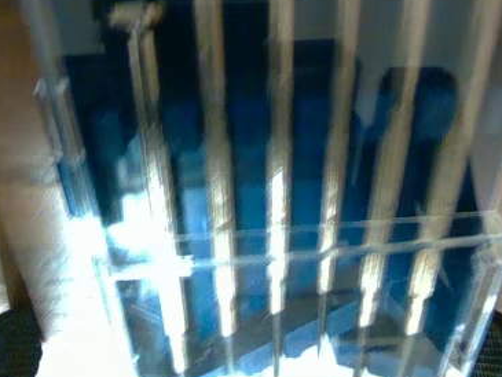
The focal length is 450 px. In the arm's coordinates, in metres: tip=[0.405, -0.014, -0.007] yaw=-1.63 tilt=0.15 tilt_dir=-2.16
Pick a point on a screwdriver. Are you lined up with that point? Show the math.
Screwdriver: at (135, 15)
Spot straight below the gripper: (240, 316)
Gap right in the image ≈ -0.016 m
Gap up in the image ≈ 0.066 m
Image right, in the arm's axes = (cos(yaw), sin(yaw)) = (cos(-1.63), sin(-1.63)) = (-0.059, -0.998)
Image up, in the arm's axes = (-sin(yaw), cos(yaw)) = (0.998, -0.059)
Move = gap right × image right + gap up × image up = -0.016 × (-0.059, -0.998) + 0.066 × (0.998, -0.059) = (0.067, 0.012) m
Goal = tip + move = (0.405, -0.014) + (0.067, 0.012) = (0.472, -0.002) m
Distance to move = √(0.067² + 0.012²) = 0.068 m
Lined up (within 0.02 m)? 0.068 ≥ 0.02, so no
